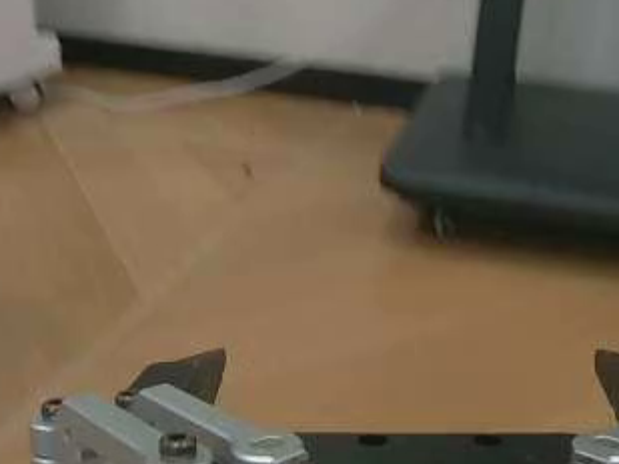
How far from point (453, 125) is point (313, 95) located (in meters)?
0.39

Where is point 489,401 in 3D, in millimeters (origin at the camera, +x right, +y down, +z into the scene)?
(132, 124, 571)

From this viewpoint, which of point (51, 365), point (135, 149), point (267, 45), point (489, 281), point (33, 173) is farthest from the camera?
point (267, 45)

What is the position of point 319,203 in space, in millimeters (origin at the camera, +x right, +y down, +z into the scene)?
(12, -33, 886)

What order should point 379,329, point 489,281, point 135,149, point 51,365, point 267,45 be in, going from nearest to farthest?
point 51,365 < point 379,329 < point 489,281 < point 135,149 < point 267,45

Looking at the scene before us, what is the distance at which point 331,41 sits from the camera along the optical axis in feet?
3.89

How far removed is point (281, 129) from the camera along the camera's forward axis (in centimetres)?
110.3

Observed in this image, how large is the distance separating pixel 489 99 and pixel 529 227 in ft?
0.48

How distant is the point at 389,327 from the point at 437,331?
0.132ft

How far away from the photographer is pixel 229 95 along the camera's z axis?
123.0cm

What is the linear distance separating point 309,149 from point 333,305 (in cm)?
39.3

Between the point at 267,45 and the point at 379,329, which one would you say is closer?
the point at 379,329

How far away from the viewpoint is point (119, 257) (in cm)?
75.0

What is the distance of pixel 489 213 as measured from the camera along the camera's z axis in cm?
73.0

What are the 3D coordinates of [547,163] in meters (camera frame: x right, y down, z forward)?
(0.243, -0.070, 0.780)

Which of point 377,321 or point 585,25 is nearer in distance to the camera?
point 377,321

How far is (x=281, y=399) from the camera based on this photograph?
0.57 m

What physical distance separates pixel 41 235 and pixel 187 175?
0.20 m

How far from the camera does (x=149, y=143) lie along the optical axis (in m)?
1.03

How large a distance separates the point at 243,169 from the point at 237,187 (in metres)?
0.06

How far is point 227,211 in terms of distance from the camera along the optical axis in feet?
2.80

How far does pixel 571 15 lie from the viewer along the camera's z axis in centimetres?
105.1

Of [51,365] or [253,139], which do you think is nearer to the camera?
[51,365]
